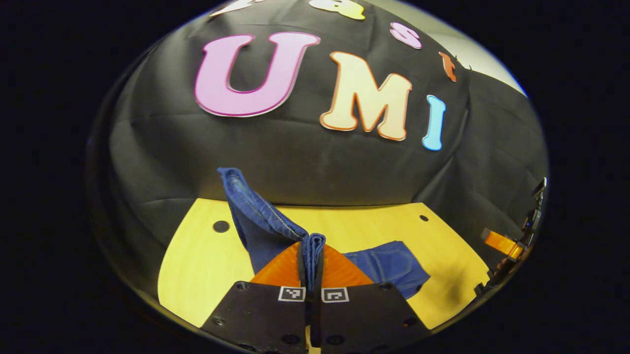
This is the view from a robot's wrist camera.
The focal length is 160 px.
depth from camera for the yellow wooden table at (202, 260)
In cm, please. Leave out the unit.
26.9
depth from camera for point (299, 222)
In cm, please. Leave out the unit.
51.0
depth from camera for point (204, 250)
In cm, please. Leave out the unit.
30.4
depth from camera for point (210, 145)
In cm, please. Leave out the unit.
36.8
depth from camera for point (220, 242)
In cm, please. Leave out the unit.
35.3
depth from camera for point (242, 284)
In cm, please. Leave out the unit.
6.0
